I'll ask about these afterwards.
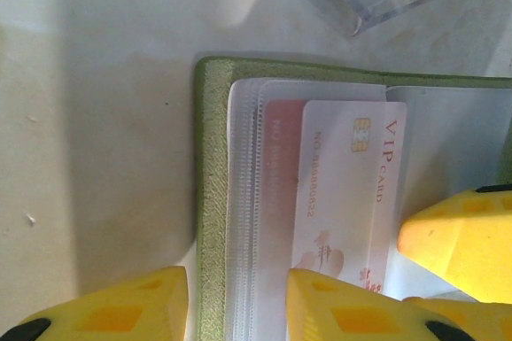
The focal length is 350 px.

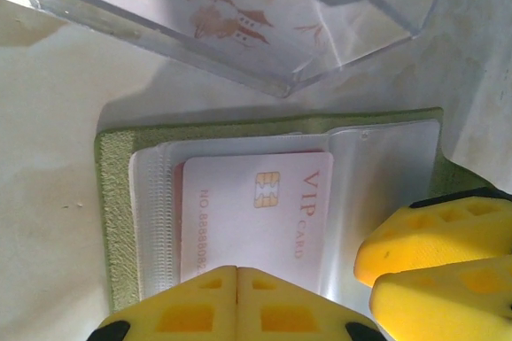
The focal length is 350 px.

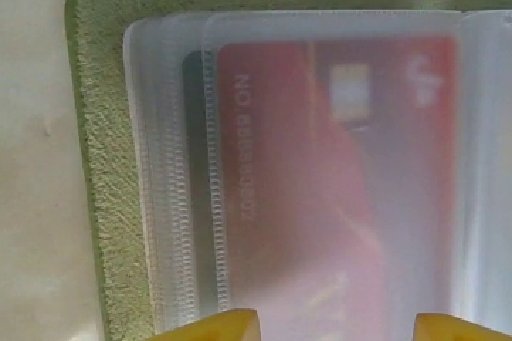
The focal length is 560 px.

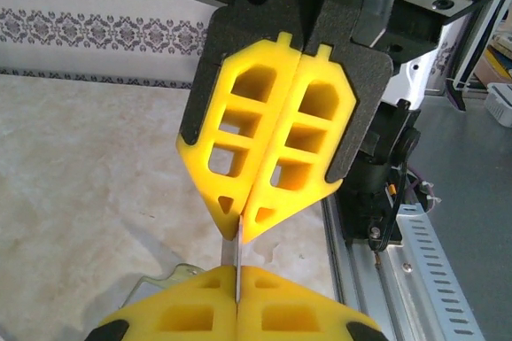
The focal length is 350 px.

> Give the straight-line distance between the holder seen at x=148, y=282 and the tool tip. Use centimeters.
About 29.9 centimetres straight-line.
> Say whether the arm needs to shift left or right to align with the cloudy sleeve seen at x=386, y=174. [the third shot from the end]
Right!
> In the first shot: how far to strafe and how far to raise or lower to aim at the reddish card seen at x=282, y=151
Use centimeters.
Move 1.3 centimetres to the right and 3.0 centimetres up.
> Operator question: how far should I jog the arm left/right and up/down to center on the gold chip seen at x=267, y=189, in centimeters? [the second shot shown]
Move 1.0 centimetres to the right and 1.1 centimetres up.
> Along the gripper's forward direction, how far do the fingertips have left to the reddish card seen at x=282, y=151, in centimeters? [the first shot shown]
It's 2.1 centimetres.
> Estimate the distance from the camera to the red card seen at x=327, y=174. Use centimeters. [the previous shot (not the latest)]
The camera is 10.8 centimetres from the red card seen at x=327, y=174.
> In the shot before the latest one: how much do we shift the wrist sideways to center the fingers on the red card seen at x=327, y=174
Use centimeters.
0.2 centimetres to the left or so.
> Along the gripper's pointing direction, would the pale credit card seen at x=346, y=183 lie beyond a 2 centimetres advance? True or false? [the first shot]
true
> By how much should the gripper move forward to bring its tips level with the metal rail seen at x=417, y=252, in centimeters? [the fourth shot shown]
The metal rail seen at x=417, y=252: 25.3 centimetres.
